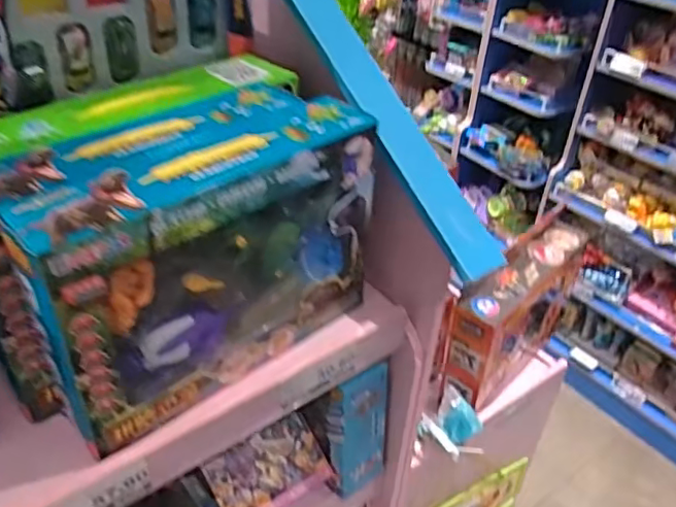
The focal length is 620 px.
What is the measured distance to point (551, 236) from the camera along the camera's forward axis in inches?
36.05

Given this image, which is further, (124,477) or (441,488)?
(441,488)

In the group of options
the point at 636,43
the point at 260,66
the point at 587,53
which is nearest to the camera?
the point at 260,66

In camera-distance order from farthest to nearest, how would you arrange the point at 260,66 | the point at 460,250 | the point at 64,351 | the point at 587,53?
the point at 587,53 → the point at 260,66 → the point at 460,250 → the point at 64,351

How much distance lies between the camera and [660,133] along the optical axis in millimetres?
1769

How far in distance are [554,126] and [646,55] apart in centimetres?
42.0

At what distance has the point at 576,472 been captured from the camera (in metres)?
1.784

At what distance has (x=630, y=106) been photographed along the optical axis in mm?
1778

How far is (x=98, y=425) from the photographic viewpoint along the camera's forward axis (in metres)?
0.475

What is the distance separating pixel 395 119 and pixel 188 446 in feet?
1.197

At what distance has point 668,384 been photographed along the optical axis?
196.4cm

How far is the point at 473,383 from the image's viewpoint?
33.31 inches

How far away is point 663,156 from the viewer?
1727 mm

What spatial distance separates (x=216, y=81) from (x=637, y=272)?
1.720 metres

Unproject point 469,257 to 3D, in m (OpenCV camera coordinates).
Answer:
(0.120, 0.003, 0.566)

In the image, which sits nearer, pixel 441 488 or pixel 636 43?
pixel 441 488

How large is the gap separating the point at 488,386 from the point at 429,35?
1.952 meters

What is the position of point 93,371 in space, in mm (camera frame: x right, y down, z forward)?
(-176, 85, 438)

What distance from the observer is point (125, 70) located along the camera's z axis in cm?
62.5

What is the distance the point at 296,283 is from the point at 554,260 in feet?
1.519

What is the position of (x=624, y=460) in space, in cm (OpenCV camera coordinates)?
(84.0, 60.5, 182.9)

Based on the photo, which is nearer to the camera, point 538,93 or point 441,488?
point 441,488

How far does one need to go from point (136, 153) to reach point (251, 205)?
0.098 m
